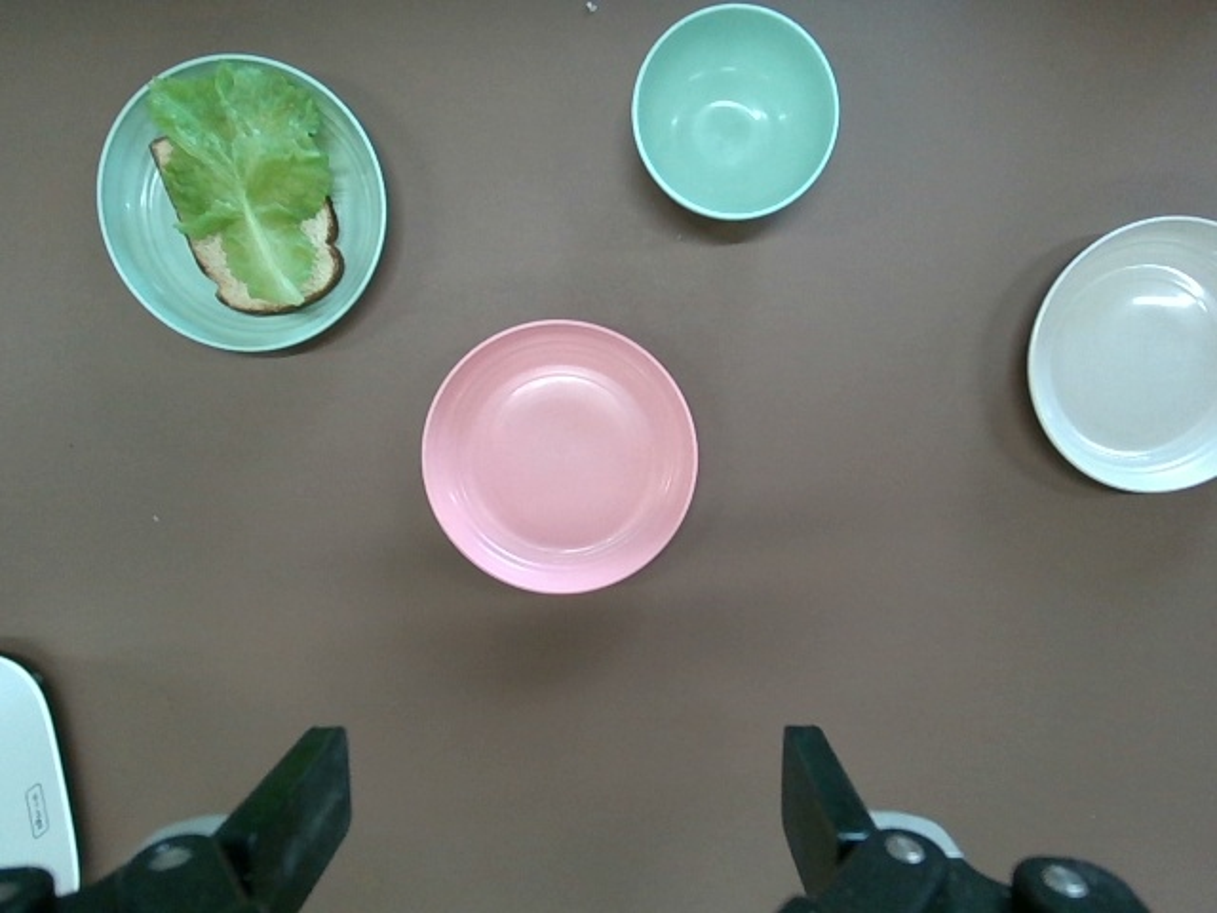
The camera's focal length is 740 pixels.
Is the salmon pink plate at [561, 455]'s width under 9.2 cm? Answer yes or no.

no

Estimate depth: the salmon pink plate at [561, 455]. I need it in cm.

roughly 55.0 cm

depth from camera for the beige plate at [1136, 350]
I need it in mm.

roughly 534 mm

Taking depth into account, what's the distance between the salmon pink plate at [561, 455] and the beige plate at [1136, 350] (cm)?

roughly 42.8 cm

